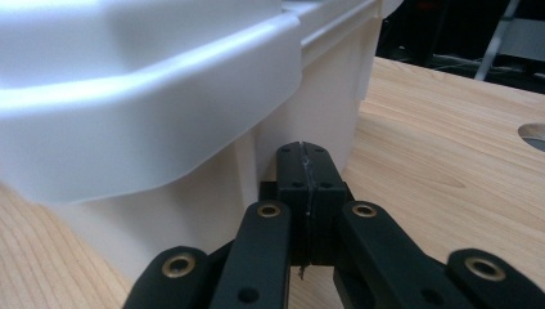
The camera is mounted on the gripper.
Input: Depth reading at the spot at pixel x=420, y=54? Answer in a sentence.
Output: It's about 58.5 inches away.
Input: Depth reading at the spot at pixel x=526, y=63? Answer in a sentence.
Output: It's about 53.2 inches away.
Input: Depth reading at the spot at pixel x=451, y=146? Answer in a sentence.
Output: It's about 9.1 inches away.
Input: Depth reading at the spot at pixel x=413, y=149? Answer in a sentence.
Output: It's about 9.0 inches away.
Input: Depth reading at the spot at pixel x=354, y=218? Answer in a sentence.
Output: It's about 2.7 inches away.
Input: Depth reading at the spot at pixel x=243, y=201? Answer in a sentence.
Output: It's about 3.6 inches away.
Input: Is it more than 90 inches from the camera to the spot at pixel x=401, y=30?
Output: No
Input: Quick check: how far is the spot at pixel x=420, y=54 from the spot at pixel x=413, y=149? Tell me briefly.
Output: 59.9 inches
